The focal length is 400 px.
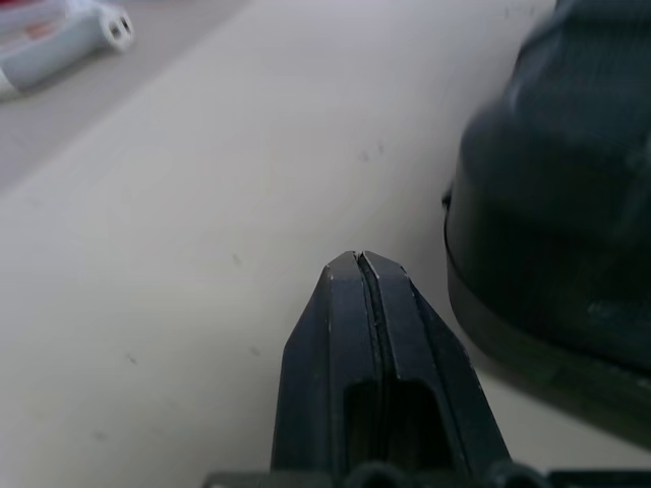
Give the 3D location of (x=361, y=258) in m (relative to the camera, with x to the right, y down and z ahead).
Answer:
(0.008, 0.003, 0.087)

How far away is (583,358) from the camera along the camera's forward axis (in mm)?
78

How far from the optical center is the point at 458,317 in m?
0.097

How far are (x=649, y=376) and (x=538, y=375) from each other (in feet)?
0.064

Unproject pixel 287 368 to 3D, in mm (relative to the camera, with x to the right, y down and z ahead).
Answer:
(-6, 20, 65)

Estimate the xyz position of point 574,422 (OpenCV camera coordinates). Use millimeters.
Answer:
(55, 39, 87)

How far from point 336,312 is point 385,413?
0.017 metres

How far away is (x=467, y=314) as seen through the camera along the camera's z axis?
9.1cm

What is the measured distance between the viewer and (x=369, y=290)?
0.074 metres

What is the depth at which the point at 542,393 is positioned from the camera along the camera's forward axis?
0.295 feet

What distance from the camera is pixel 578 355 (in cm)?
7.8

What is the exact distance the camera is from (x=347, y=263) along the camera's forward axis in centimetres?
8.4

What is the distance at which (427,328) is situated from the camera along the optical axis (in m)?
0.067

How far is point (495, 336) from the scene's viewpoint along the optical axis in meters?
0.086
